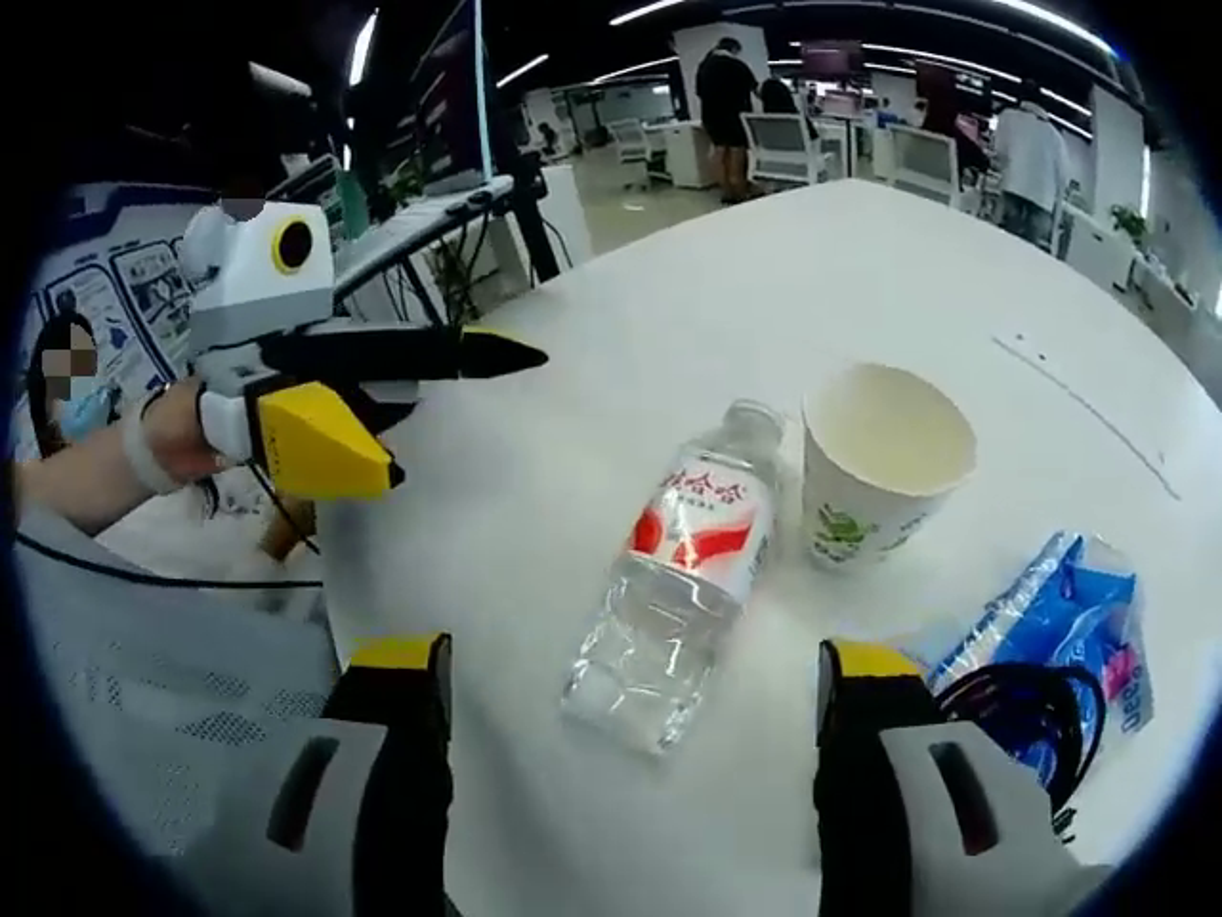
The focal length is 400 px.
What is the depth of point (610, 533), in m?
0.213
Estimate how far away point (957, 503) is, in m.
0.174
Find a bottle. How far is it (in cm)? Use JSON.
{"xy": [684, 572], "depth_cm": 13.3}
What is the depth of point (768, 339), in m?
0.298
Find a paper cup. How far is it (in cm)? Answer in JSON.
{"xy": [888, 440], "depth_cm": 12.3}
